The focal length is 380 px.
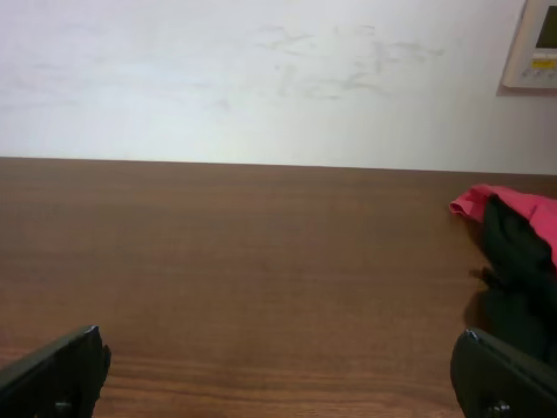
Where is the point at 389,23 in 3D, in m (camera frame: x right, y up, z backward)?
(0.155, 0.259, -0.522)

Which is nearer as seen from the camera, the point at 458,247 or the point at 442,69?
the point at 458,247

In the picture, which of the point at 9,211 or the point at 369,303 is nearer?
the point at 369,303

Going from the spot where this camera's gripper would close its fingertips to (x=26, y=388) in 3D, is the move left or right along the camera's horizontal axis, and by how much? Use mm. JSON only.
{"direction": "left", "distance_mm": 45}

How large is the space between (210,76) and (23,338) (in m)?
0.409

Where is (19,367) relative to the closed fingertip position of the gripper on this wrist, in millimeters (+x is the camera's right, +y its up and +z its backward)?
(-47, 6, 27)

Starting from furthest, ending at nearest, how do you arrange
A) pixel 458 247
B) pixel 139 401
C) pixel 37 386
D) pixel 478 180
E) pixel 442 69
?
pixel 478 180
pixel 442 69
pixel 458 247
pixel 139 401
pixel 37 386

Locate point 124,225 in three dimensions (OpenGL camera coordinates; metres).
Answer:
(-0.184, -0.020, -0.451)

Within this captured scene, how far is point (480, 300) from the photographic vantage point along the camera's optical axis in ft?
1.174

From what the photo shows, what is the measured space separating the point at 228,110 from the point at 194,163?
10.4 centimetres

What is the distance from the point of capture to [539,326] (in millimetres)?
309

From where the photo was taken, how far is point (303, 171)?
606mm

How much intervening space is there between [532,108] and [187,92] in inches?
20.98

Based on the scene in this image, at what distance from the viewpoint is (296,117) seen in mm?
589

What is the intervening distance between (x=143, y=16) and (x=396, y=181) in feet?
1.436

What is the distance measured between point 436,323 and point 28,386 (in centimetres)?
33.1

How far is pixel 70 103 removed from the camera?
578mm

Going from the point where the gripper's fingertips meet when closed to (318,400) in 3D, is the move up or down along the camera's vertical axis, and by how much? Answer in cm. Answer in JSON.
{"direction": "down", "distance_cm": 10.0}

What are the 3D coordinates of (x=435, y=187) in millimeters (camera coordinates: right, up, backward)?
(239, 33, -570)

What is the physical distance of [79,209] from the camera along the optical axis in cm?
48.0

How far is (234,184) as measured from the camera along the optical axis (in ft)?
1.827

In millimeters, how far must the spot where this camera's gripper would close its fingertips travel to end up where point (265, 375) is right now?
207

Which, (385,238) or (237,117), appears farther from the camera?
(237,117)

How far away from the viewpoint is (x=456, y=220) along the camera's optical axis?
48.9 centimetres

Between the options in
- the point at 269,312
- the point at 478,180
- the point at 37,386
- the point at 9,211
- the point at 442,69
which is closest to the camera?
the point at 37,386

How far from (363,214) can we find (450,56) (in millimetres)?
272

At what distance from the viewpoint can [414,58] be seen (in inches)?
21.44
